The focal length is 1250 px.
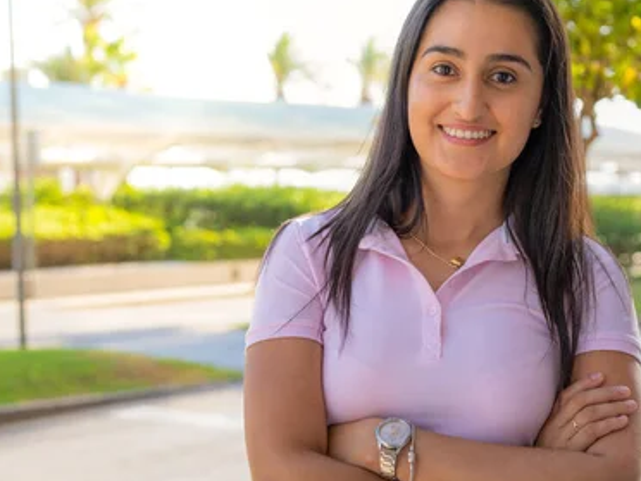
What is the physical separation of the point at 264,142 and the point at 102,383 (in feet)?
63.7

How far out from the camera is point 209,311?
70.3 ft

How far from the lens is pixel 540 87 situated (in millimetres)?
2170

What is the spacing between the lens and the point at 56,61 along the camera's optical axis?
57.4 m

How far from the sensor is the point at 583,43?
683cm

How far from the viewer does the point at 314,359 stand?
6.80ft

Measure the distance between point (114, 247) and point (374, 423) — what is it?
24.9 metres

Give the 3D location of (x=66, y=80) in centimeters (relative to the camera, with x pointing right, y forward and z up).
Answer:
(-1161, 5738, 732)

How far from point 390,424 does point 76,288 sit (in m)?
23.4

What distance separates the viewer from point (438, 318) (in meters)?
2.01

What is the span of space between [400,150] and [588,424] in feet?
1.87

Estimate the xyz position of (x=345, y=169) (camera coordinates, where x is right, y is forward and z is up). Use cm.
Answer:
(76, 3823, 215)

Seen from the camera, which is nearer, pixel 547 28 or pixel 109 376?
pixel 547 28

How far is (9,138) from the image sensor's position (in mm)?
25208

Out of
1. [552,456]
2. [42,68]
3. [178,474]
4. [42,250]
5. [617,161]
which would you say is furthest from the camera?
[42,68]

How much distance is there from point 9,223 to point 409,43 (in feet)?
77.9

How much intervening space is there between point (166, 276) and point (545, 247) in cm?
2462

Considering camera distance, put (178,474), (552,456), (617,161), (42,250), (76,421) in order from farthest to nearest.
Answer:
(617,161)
(42,250)
(76,421)
(178,474)
(552,456)

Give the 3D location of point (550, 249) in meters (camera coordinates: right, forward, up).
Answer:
(0.39, 2.13, -0.01)

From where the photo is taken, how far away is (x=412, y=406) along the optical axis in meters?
2.05

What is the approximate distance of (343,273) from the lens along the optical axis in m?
2.07

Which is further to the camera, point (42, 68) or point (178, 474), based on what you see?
point (42, 68)

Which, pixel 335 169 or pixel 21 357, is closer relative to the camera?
pixel 21 357
